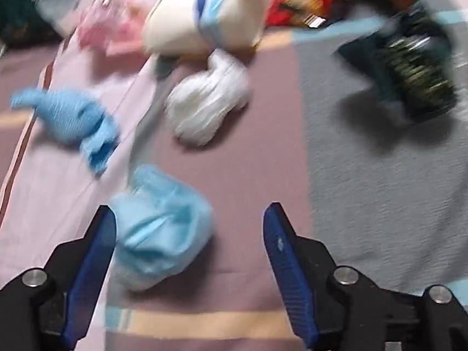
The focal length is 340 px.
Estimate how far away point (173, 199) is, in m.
0.161
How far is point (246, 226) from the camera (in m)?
0.184
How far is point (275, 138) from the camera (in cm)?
21.0
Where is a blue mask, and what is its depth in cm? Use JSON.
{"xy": [159, 237], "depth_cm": 14.8}
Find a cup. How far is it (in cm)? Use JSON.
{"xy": [203, 24], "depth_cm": 24.0}
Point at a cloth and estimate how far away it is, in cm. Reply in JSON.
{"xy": [416, 210], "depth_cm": 14.9}
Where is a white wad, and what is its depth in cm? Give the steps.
Position in the image: (206, 100)
Opposite edges: (173, 133), (240, 64)
Span in pixels = √((240 - 173)² + (133 - 64)²) = 96 px
Physical span ≈ 6.5 cm
Distance = focal length · physical span / span in pixels = 340 · 6.5 / 96 = 23.0 cm
